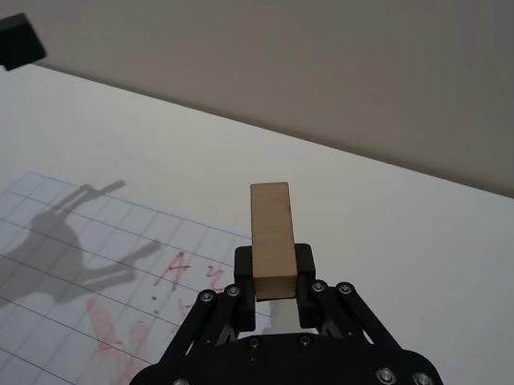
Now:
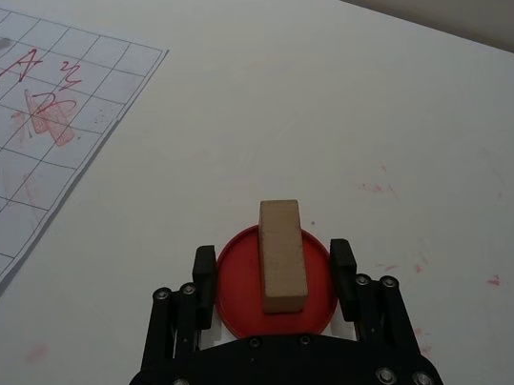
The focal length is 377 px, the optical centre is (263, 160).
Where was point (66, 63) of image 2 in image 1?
[210, 268]
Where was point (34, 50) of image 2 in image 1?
[182, 254]
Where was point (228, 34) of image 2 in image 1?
[354, 229]
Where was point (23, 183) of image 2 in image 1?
out of view
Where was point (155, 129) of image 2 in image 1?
hidden
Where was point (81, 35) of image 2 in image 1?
[220, 236]
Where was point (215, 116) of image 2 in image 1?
hidden
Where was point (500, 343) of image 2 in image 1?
out of view
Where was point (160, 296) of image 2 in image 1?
on the gripper
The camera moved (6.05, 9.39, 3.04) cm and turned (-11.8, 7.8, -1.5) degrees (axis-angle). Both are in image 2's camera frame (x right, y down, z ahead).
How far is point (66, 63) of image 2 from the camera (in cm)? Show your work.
In image 1: (210, 268)
Lens distortion: small
With the camera's turn undone = (210, 268) rotated by (11.8, -7.8, 1.5) degrees = (157, 187)
Shift in y = 187 - 63 = 124 px
Pixels from centre = 187 - 160 = 27 px
Depth = (focal length * move down - pixels from centre * move ahead) / shift = (377 * 9.39 - 27 * 3.04) / 124 = (3540.03 - 82.08) / 124 = 3457.95 / 124 = 27.9 cm
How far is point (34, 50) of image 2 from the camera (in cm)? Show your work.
In image 1: (182, 254)
Lens distortion: small
With the camera's turn undone = (182, 254) rotated by (11.8, -7.8, 1.5) degrees = (128, 174)
Shift in y = 174 - 50 = 124 px
Pixels from centre = 174 - 160 = 14 px
Depth = (focal length * move down - pixels from centre * move ahead) / shift = (377 * 9.39 - 14 * 3.04) / 124 = (3540.03 - 42.56) / 124 = 3497.47 / 124 = 28.2 cm
